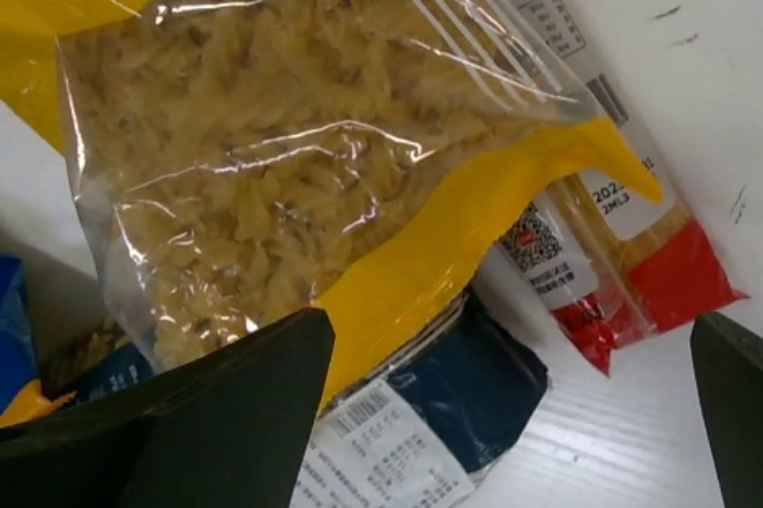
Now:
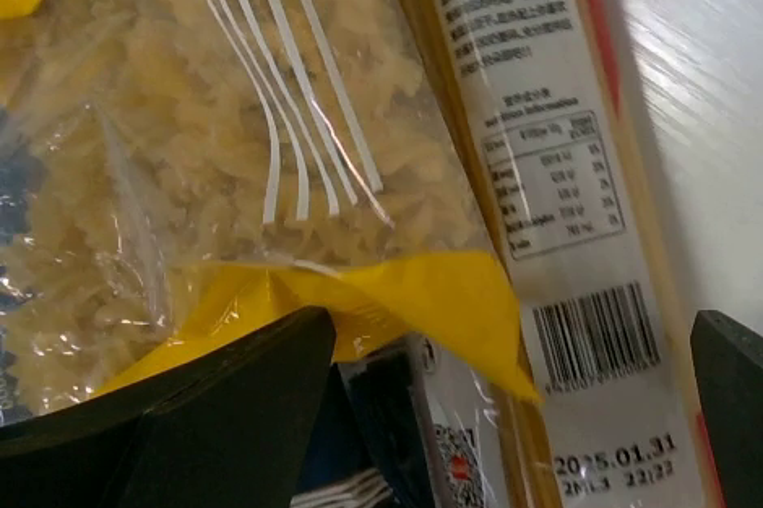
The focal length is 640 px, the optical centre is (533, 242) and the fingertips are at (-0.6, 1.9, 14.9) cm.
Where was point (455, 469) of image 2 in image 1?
[523, 240]
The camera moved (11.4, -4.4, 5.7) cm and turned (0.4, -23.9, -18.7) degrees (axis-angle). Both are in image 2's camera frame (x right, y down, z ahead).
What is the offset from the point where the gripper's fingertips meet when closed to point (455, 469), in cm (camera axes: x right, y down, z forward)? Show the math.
In image 1: (523, 240)
Lens distortion: small
Without the rotation = (523, 240) rotated by (-0.4, 23.9, 18.7) degrees = (800, 287)
Disparity in x = 800 - 455 = 345 px
Pixels from centre = 800 - 533 = 267 px
Depth = (focal length * move right - pixels from centre * move ahead) / disparity = (640 * 11.4 - 267 * 5.7) / 345 = (7296 - 1521.9) / 345 = 5774.1 / 345 = 16.7 cm
Right of the camera = (x - centre x) * depth / focal length = (455 - 533) * 16.7 / 640 = -2.0 cm
Down from the camera = (y - centre y) * depth / focal length = (469 - 242) * 16.7 / 640 = 5.9 cm
From the fingertips = (right, down, depth) - fingertips = (-2.0, 5.9, 16.7) - (-0.6, 1.9, 14.9) = (-1.4, 4.0, 1.8) cm
Between the fingers? no
